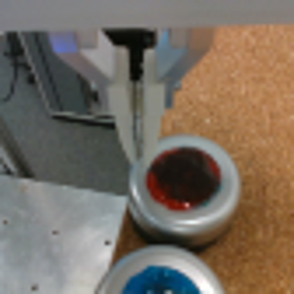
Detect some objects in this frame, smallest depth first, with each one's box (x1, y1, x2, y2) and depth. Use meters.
- round silver metal container: [98, 245, 224, 294], 0.182 m
- round silver metal container: [130, 136, 242, 245], 0.201 m
- perforated metal plate: [0, 175, 126, 294], 0.688 m

